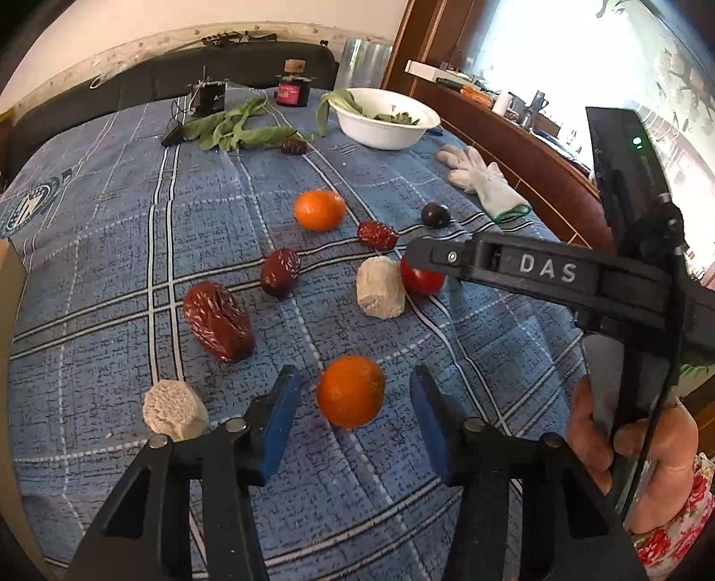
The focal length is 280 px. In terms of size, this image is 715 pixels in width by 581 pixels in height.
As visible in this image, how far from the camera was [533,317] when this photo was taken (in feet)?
0.632

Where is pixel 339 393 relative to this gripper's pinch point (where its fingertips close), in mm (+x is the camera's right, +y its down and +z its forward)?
(-6, 1, -29)

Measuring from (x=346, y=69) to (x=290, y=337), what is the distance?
0.446 meters

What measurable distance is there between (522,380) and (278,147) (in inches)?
12.25

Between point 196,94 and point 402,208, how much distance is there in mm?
360

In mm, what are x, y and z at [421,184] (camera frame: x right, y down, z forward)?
(71, -127, 277)

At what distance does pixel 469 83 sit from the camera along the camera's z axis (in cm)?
70.6

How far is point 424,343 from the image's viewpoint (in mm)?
154

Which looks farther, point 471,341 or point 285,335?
point 471,341

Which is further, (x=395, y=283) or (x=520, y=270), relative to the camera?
(x=395, y=283)

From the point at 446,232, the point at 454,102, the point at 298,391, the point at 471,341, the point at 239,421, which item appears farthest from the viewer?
the point at 454,102

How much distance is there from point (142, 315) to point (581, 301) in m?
0.199

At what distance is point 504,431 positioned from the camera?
12.9 cm

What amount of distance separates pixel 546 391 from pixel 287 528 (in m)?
0.178

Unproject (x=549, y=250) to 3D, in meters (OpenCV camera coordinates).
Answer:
(0.064, -0.016, 0.074)

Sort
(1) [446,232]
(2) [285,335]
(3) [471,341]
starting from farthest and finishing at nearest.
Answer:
(1) [446,232] > (3) [471,341] > (2) [285,335]

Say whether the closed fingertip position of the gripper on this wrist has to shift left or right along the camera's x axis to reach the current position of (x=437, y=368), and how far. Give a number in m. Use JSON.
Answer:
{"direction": "right", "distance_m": 0.046}

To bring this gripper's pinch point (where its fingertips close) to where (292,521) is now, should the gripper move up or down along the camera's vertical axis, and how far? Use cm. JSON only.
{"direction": "down", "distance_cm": 5.5}

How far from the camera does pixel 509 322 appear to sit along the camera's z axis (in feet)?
0.601

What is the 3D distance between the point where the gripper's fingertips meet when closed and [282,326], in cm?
4.4

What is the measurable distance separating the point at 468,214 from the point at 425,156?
0.146m

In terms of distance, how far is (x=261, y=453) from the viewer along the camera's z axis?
65 mm

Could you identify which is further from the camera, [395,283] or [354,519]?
[395,283]

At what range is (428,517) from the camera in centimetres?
9.2

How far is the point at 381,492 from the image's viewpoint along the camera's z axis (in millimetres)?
97

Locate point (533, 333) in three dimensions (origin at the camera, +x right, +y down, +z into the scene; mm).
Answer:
(138, 26, 181)

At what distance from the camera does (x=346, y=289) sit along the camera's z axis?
0.165m
